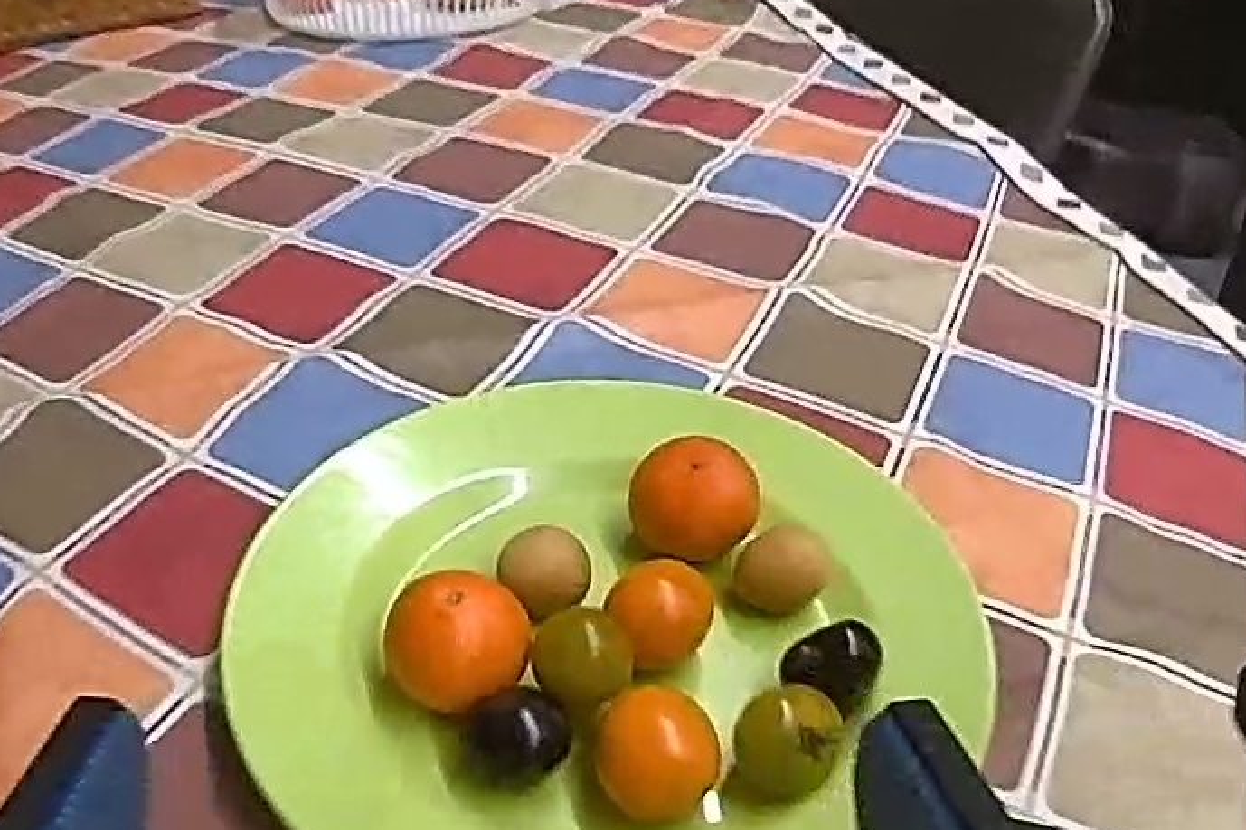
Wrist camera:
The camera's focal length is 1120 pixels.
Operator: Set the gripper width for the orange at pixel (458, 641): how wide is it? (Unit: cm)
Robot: 3.9
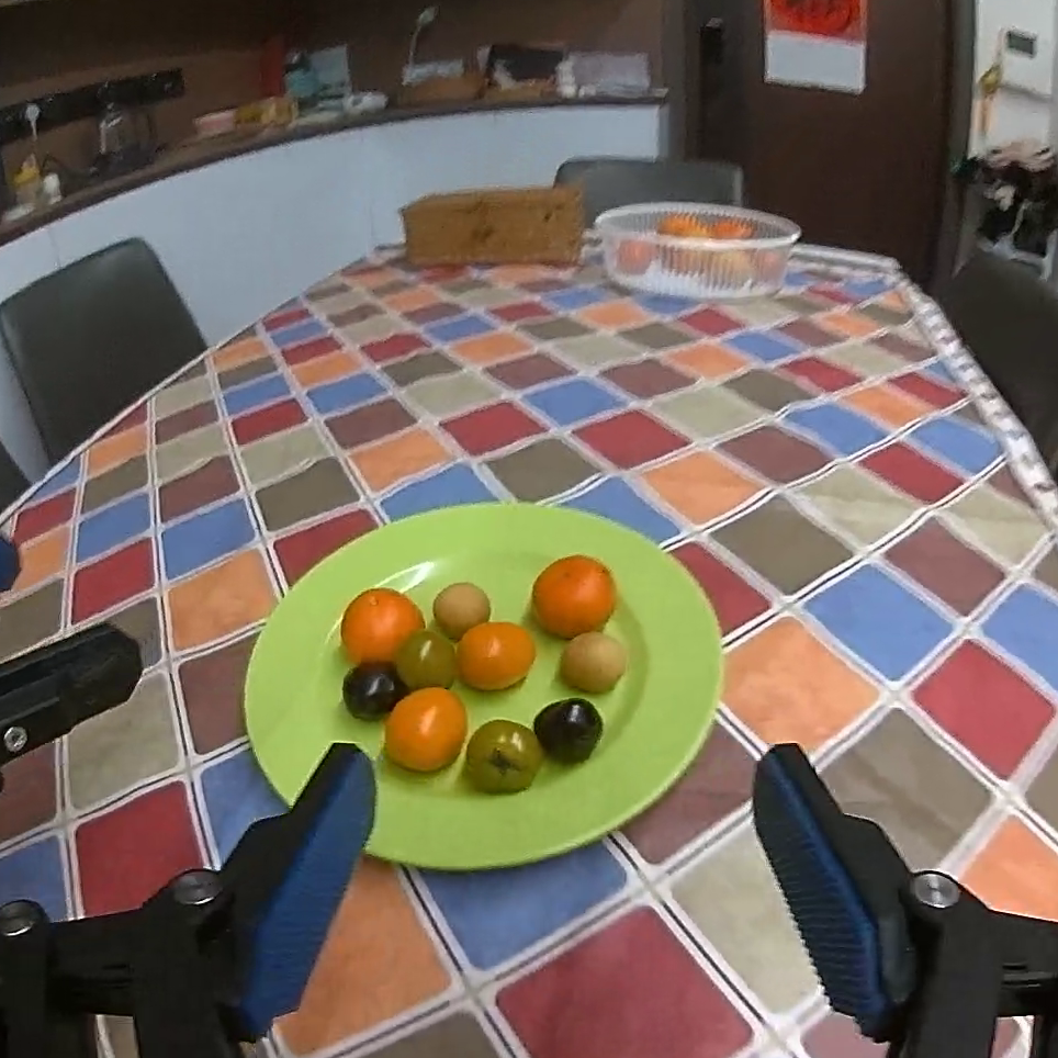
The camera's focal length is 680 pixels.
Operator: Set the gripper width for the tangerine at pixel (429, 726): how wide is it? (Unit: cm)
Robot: 3.3
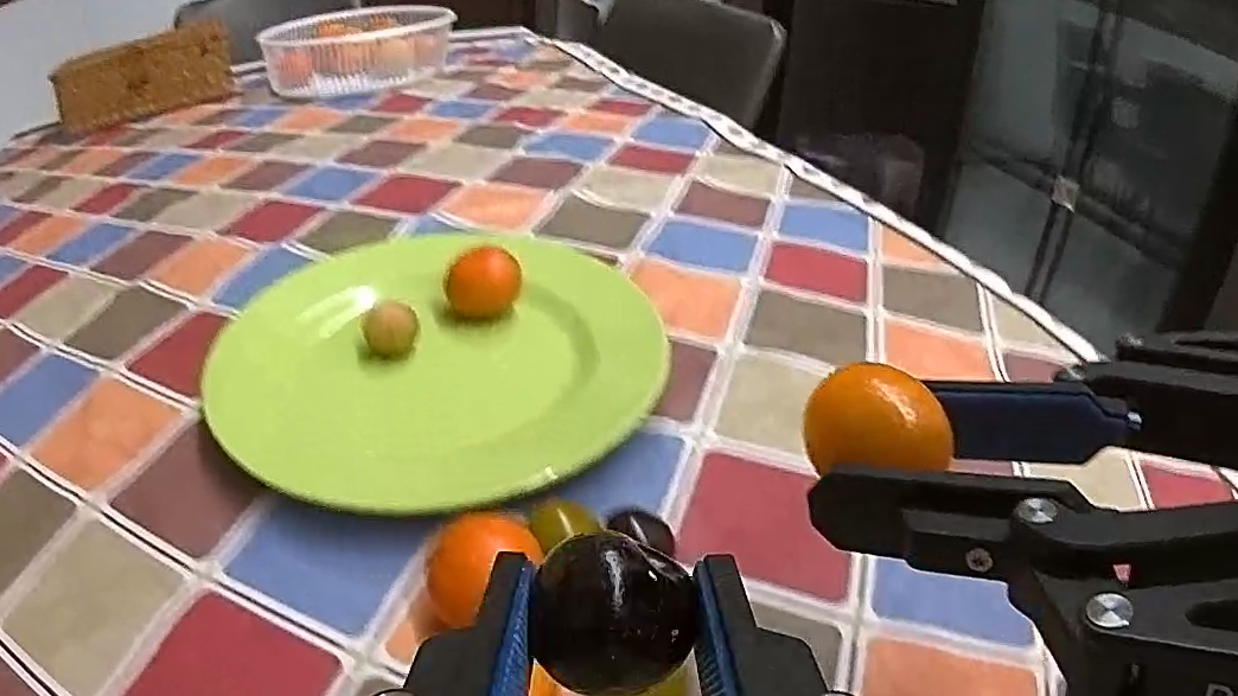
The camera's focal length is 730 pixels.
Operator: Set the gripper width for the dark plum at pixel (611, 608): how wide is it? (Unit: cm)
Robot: 2.6
